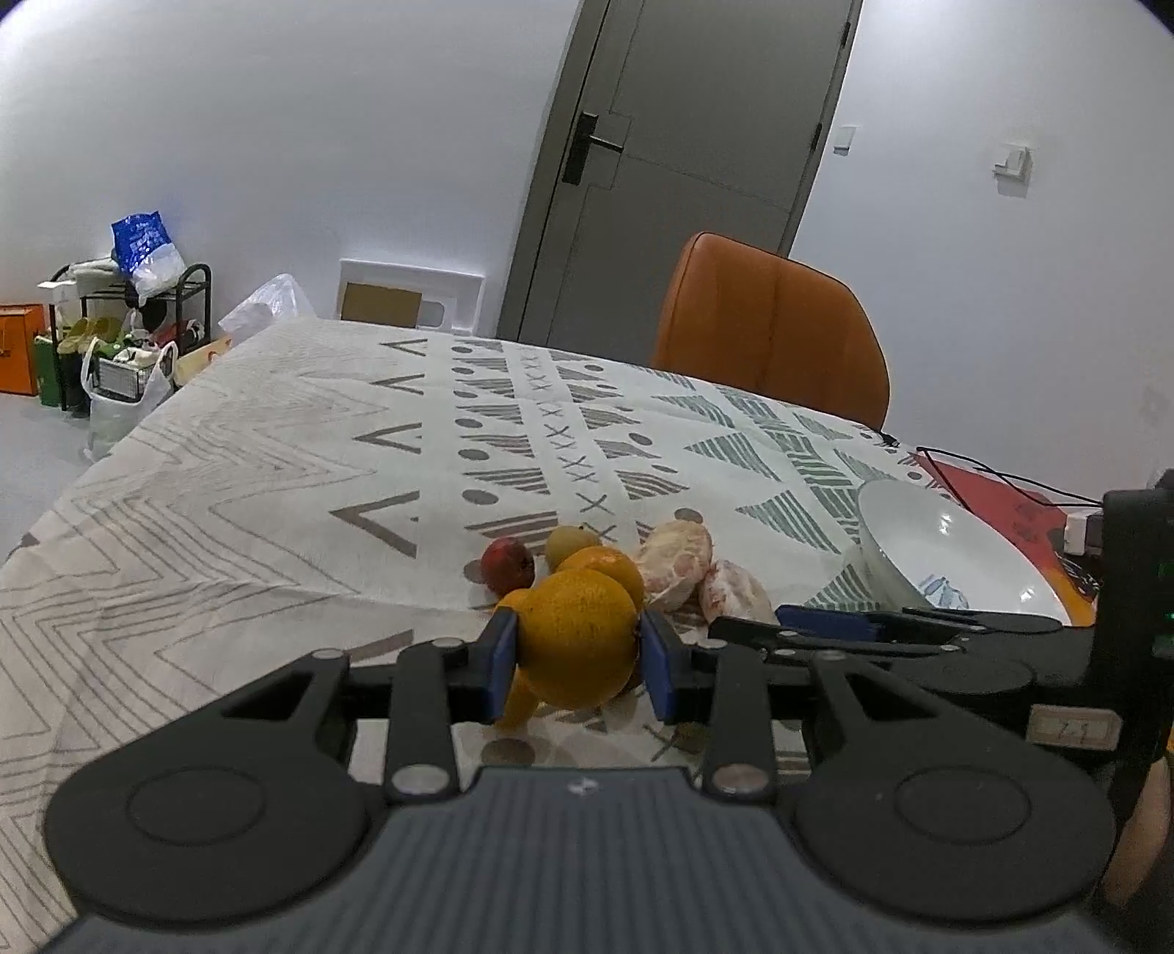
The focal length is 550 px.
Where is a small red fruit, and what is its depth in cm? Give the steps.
Pixel: (507, 564)
Endpoints: (481, 574), (531, 556)
Size in pixels = sqrt((531 - 481)^2 + (574 - 556)^2) = 53 px
Real size ≈ 2.3 cm
Distance = focal length * real size / size in pixels = 550 * 2.3 / 53 = 23.9 cm
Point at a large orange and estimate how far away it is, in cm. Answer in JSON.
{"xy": [577, 637], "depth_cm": 13.5}
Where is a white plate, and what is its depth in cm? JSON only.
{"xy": [927, 551], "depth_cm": 36.1}
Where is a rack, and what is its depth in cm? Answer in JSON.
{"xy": [189, 286], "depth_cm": 131.3}
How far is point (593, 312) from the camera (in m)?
1.691
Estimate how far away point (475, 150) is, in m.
1.356
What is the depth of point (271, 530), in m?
0.220
